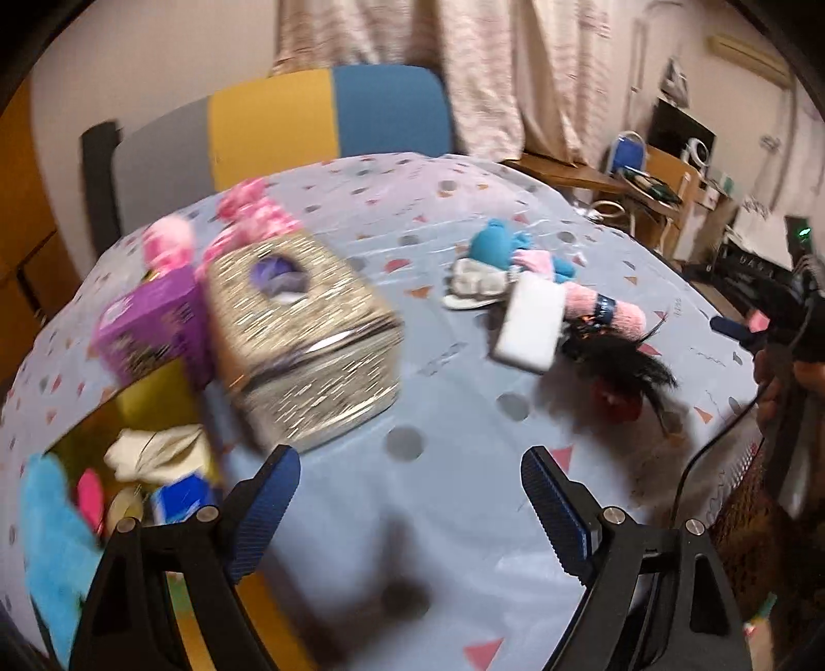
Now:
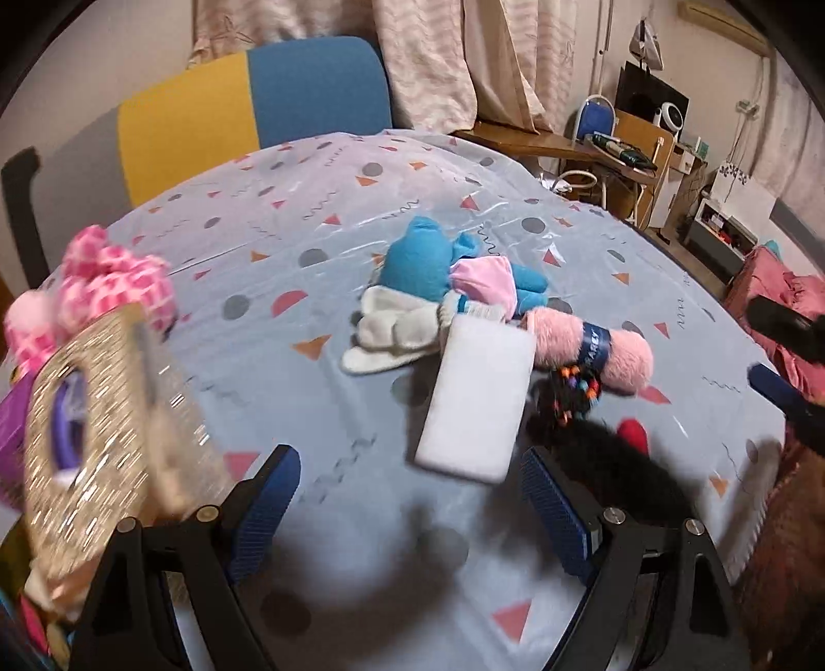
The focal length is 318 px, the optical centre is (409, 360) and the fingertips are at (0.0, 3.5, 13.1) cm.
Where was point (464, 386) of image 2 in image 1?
[525, 310]
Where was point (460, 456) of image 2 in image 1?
[522, 351]
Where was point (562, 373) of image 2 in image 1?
[582, 319]
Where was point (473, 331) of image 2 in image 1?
[530, 281]
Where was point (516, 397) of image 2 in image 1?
[555, 320]
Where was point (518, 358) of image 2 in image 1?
[556, 298]
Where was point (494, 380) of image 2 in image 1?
[542, 308]
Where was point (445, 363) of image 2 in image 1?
[513, 297]
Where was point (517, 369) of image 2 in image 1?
[556, 305]
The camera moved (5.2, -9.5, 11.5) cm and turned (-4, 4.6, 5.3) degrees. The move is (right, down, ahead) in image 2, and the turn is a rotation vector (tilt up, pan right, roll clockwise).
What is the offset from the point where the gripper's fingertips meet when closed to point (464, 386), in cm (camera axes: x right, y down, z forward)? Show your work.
Same point in image 1: (525, 310)
Lens distortion: small
Without the rotation = (525, 310) rotated by (4, -4.6, -5.3) degrees = (492, 279)
Disparity in y = 279 − 386 = -107 px
Pixels from centre = 279 − 360 = -81 px
Depth = (focal length × move down − pixels from centre × move ahead) / disparity = (318 × (-9.5) − (-81) × 11.5) / (-107) = (-3021 − (-931.5)) / (-107) = -2089.5 / (-107) = 19.5 cm
Right of the camera = (x − centre x) × depth / focal length = (464 − 409) × 19.5 / 318 = 3.4 cm
Down from the camera = (y − centre y) × depth / focal length = (386 − 360) × 19.5 / 318 = 1.6 cm
Offset = (right, down, depth) − fingertips = (3.4, 1.6, 19.5) − (0.0, 3.5, 13.1) = (3.4, -1.9, 6.4) cm
Between the fingers? no
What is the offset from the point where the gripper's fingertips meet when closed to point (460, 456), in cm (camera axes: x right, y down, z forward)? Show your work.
Same point in image 1: (522, 351)
Lens distortion: small
Without the rotation = (522, 351) rotated by (4, -4.6, -5.3) degrees = (492, 320)
Disparity in y = 320 − 456 = -136 px
Pixels from centre = 320 − 360 = -40 px
Depth = (focal length × move down − pixels from centre × move ahead) / disparity = (318 × (-9.5) − (-40) × 11.5) / (-136) = (-3021 − (-460)) / (-136) = -2561 / (-136) = 18.8 cm
Right of the camera ≈ 3.1 cm
Down from the camera ≈ 5.9 cm
Offset = (right, down, depth) − fingertips = (3.1, 5.9, 18.8) − (0.0, 3.5, 13.1) = (3.1, 2.4, 5.7) cm
Between the fingers? no
